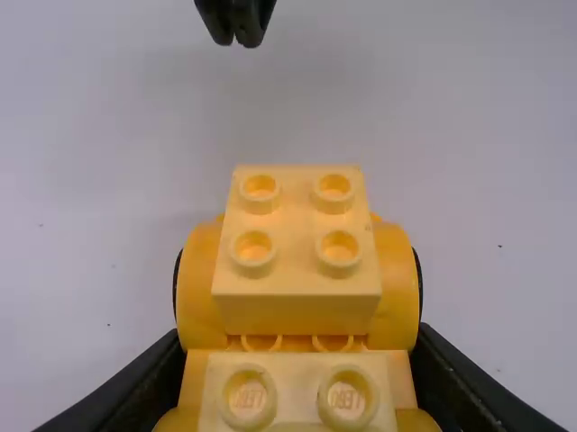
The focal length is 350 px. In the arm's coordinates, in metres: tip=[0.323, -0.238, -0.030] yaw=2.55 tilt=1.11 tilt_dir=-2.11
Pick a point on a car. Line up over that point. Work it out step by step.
Car: at (297, 310)
Going straight down, the gripper lands at: (298, 346)
Error right in the picture: about 0.003 m
Error up in the picture: about -0.003 m
Picture right, in the arm's axes = (cos(yaw), sin(yaw)) = (cos(2.55), sin(2.55)) = (-0.830, 0.558)
Picture up, in the arm's axes = (-sin(yaw), cos(yaw)) = (-0.558, -0.830)
Move = error right * picture right + error up * picture up = 0.003 * (-0.830, 0.558) + (-0.003) * (-0.558, -0.830) = (-0.001, 0.004) m
New position = tip + move = (0.323, -0.238) + (-0.001, 0.004) = (0.322, -0.234) m
Distance to move = sqrt((-0.001)^2 + 0.004^2) = 0.004 m
Lined up already (within 0.02 m)? 0.004 < 0.02, so yes
